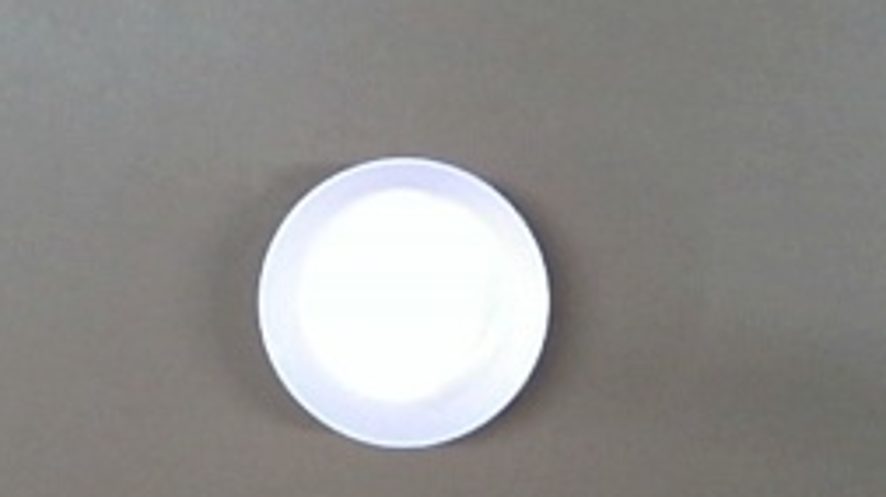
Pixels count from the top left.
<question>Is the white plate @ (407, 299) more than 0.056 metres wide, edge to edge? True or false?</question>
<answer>true</answer>
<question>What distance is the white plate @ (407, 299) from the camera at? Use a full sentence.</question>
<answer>The range from the camera to the white plate @ (407, 299) is 593 millimetres.</answer>
